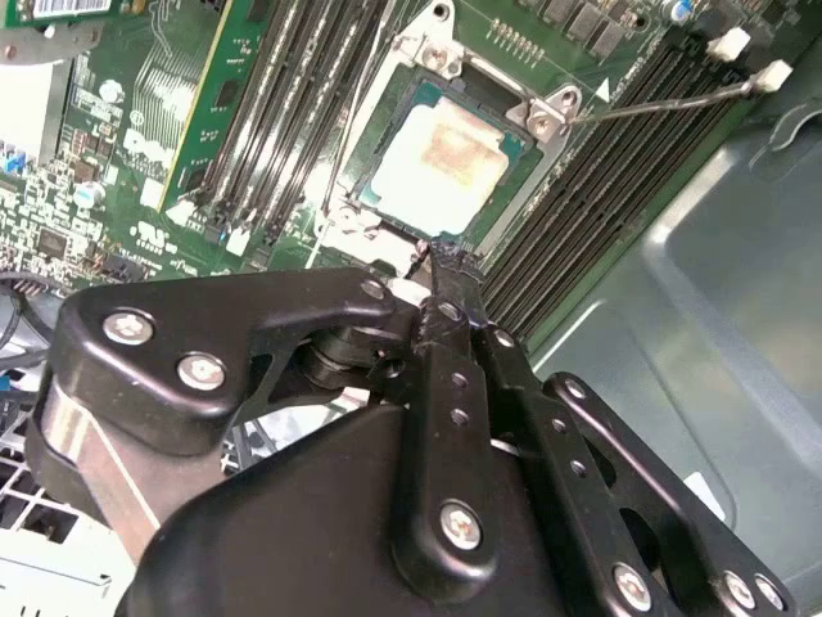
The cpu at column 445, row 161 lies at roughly 8 inches from the camera.
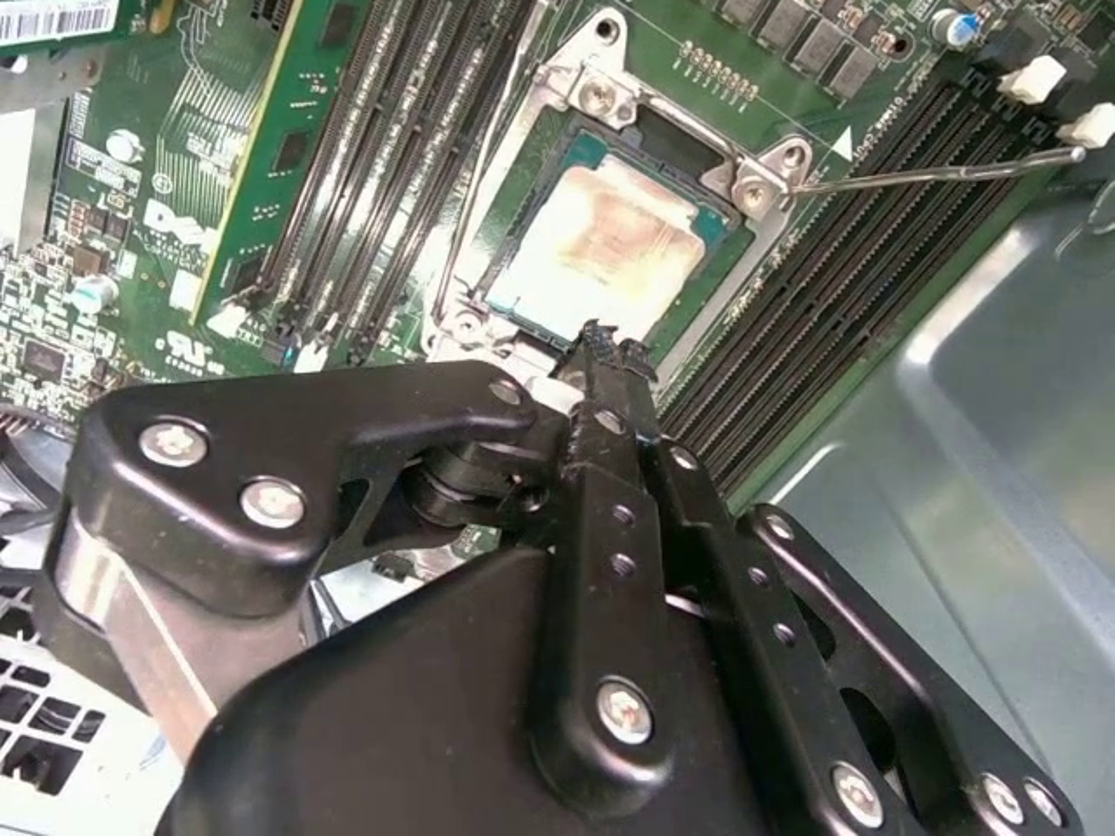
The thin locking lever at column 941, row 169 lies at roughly 7 inches from the camera.
